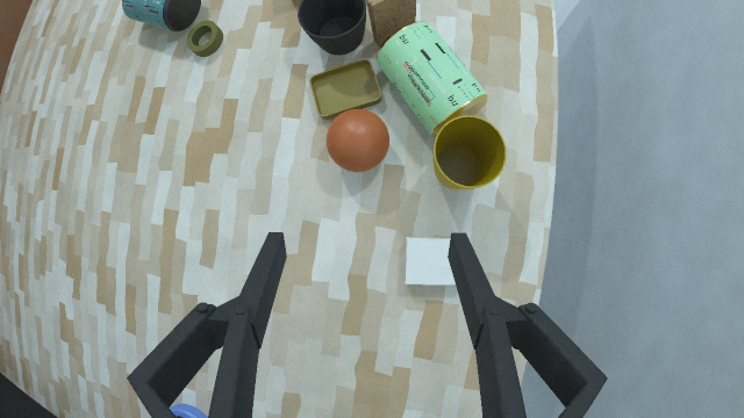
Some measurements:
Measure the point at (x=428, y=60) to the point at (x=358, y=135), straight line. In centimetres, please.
10.1 cm
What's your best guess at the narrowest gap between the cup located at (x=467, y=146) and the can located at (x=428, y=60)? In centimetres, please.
0.6 cm
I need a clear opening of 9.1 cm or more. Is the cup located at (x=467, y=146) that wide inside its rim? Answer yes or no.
no
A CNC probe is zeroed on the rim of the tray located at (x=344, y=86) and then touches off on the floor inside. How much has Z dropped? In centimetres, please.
1.2 cm
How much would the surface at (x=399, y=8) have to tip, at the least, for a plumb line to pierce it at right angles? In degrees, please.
90°
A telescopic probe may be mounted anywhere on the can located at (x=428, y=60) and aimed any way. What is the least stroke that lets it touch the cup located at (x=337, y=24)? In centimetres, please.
3.4 cm
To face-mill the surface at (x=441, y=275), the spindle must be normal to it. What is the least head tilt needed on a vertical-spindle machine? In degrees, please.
0°
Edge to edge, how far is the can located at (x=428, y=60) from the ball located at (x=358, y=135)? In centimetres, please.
3.3 cm
